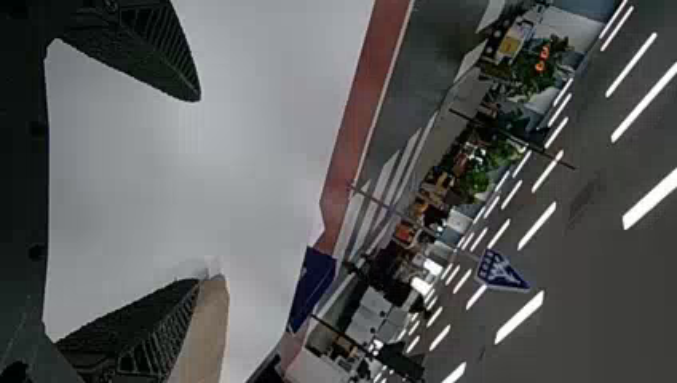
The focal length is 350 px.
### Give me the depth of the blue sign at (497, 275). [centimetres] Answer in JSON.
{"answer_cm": 322.3}

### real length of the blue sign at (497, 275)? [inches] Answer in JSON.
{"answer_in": 19.5}

